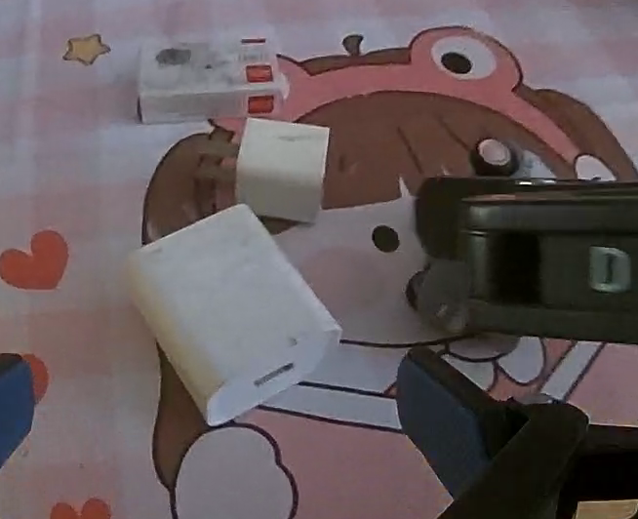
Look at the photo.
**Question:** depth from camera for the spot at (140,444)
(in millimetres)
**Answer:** In camera coordinates, the spot at (140,444) has a depth of 204 mm.

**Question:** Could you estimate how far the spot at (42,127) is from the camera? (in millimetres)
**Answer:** The camera sees the spot at (42,127) at a depth of 270 mm.

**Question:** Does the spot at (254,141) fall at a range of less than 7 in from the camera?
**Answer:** No.

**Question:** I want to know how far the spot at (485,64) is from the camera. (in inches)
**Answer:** The distance between the lens and the spot at (485,64) is 12.3 in.

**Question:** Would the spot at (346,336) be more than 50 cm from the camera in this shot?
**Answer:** No.

